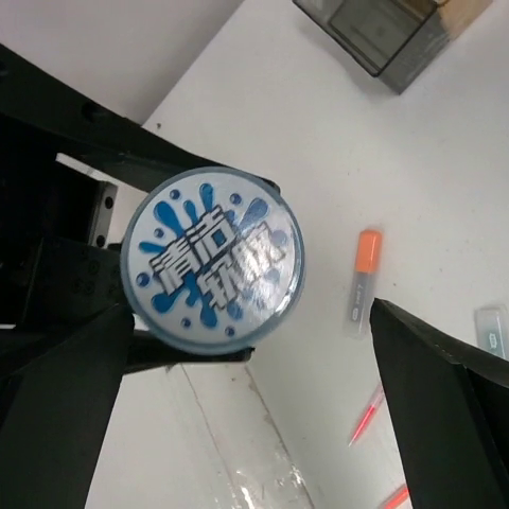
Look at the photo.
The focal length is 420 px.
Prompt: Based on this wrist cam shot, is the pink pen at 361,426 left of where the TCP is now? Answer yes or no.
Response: no

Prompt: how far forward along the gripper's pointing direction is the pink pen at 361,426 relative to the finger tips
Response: 63 millimeters

